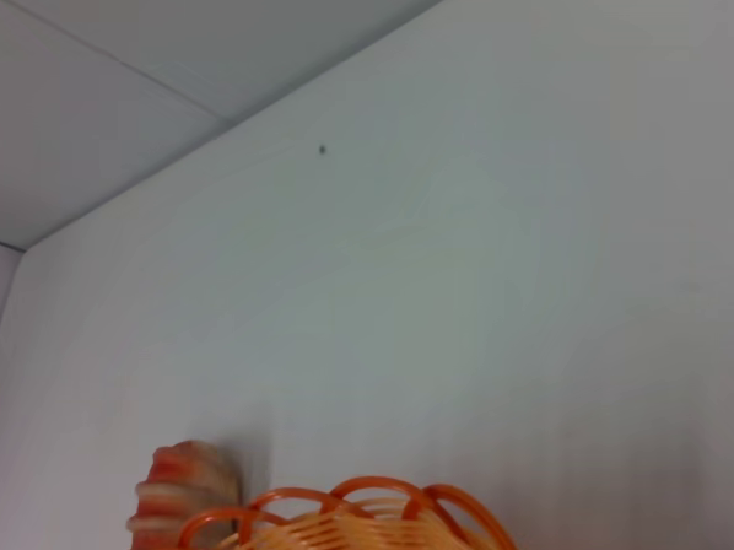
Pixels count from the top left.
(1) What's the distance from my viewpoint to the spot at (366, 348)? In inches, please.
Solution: That's 13.5 inches.
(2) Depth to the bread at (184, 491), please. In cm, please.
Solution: Estimated at 35.3 centimeters.
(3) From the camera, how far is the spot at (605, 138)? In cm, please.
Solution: The camera is 27.9 centimeters from the spot at (605, 138).
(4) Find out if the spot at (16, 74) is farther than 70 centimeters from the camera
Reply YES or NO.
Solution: NO
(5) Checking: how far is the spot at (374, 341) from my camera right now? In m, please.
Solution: I'd estimate 0.339 meters.
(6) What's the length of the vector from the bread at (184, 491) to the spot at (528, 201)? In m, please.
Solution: That's roughly 0.207 meters.
